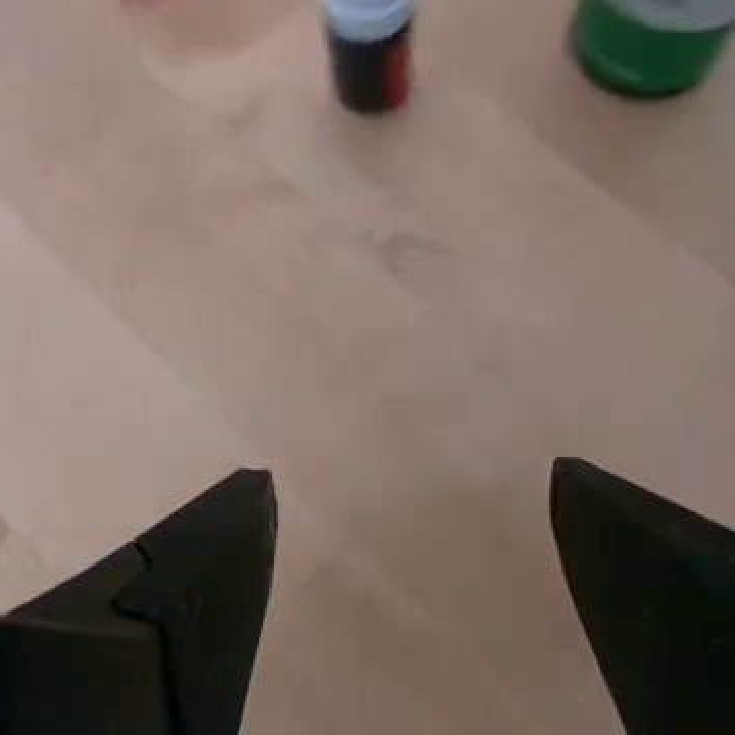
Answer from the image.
in gripper-cam coordinates, is the larger green bottle an up move or a down move?
1: up
2: down
1
How far does the hand have to reach forward to get level with the larger green bottle?
1: 5.4 centimetres
2: 3.0 centimetres
3: 9.9 centimetres
1
Where is the larger green bottle left-right relative to the gripper fingers, and how far?
1: right 4.9 centimetres
2: left 4.9 centimetres
1
